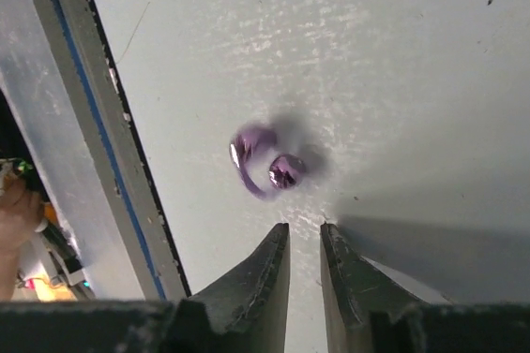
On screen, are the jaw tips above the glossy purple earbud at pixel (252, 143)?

no

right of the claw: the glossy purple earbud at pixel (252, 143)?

no

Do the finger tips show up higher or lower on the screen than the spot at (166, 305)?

higher

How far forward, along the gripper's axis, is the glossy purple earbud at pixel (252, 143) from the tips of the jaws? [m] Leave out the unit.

0.032

